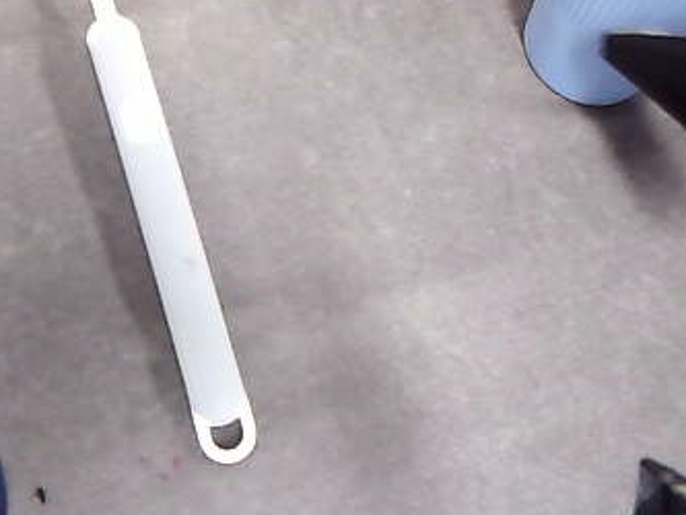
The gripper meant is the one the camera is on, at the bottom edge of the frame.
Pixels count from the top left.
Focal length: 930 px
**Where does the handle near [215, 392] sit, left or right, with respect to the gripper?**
I'd say left.

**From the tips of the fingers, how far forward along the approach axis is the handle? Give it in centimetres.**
16.2 cm.

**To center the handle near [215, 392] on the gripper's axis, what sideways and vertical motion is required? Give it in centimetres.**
It's 3.4 cm left and 6.2 cm down in the gripper's frame.

